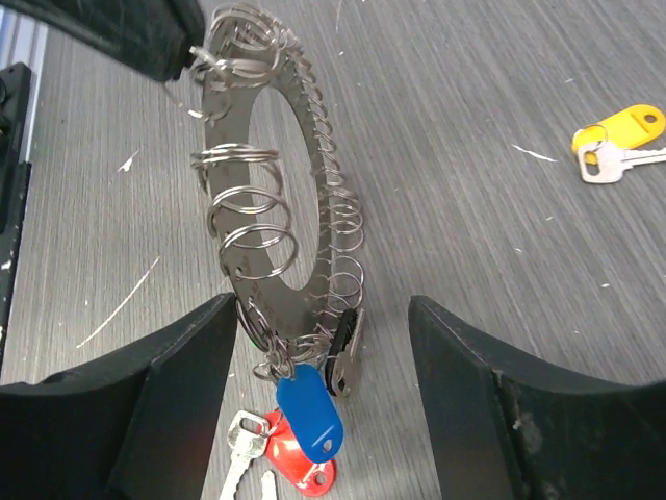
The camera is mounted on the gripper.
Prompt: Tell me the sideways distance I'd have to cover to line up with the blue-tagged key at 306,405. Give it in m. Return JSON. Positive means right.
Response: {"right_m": -0.006}

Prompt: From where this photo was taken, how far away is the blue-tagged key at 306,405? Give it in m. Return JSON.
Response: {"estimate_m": 0.164}

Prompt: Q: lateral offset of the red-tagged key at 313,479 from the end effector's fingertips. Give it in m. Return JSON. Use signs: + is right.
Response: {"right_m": -0.004}

